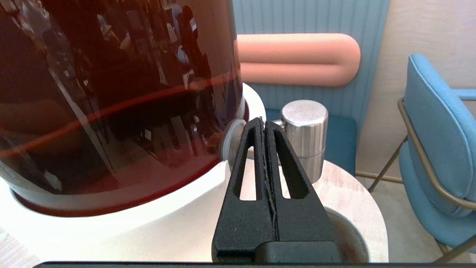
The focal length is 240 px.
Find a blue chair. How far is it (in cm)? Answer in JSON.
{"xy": [438, 148], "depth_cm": 60.4}
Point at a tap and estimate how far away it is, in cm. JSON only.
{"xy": [305, 137], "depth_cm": 11.9}
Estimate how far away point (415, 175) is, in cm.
85.8
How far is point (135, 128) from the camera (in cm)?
11.0
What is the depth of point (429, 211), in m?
0.740
